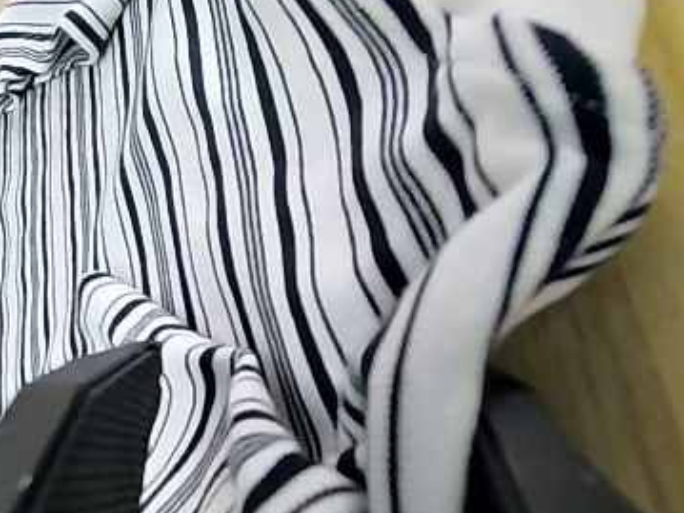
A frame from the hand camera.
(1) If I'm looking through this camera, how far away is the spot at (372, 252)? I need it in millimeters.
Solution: About 107 millimeters.
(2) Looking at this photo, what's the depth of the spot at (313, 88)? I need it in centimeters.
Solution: About 13.1 centimeters.
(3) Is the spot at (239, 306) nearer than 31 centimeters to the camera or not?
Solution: Yes.
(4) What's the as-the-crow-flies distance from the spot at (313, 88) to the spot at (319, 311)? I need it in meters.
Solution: About 0.051 meters.
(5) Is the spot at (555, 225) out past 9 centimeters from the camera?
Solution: No.
